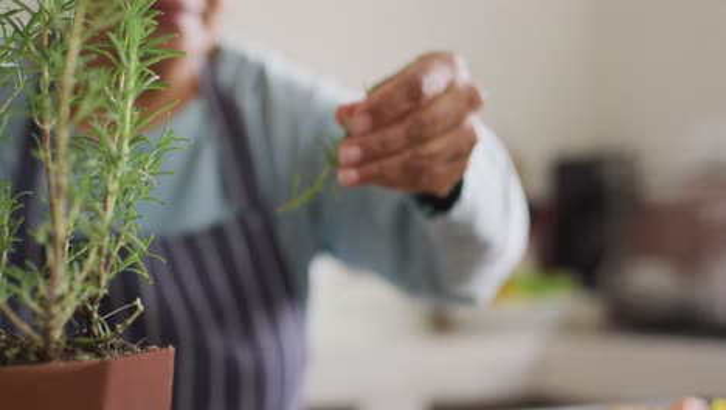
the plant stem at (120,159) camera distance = 32.1 inches.
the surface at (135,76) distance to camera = 33.2 inches.
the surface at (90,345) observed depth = 31.9 inches.
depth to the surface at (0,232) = 33.5 inches.
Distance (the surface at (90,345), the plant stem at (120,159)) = 4.3 inches.
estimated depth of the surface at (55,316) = 30.5 inches.
